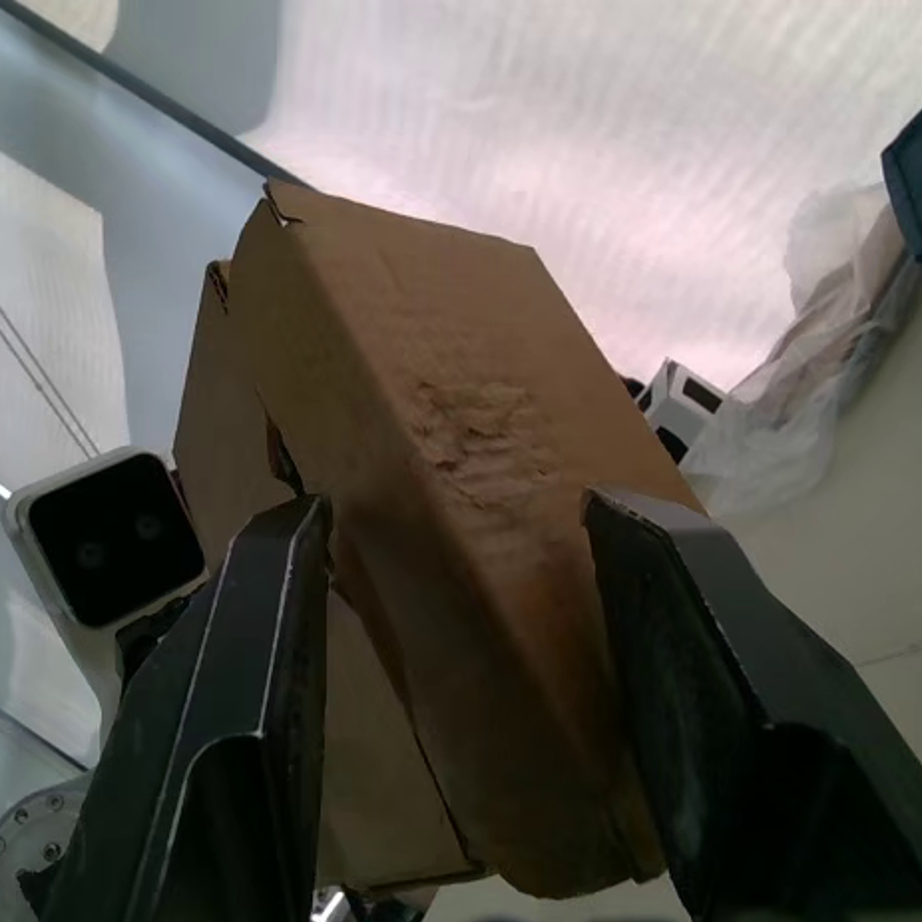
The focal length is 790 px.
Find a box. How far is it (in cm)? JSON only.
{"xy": [433, 383], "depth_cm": 10.3}
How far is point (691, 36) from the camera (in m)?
0.696
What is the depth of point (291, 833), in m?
0.064
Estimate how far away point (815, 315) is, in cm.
57.2
